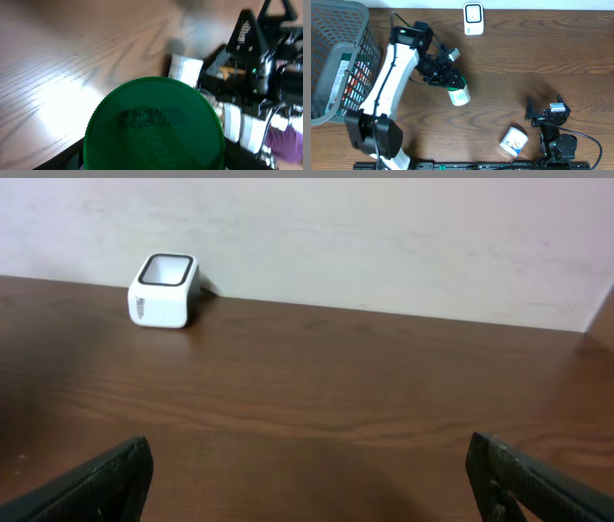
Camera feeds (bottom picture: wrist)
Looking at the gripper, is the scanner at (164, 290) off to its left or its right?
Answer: Left
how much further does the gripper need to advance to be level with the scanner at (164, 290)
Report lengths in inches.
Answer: 14.8 inches
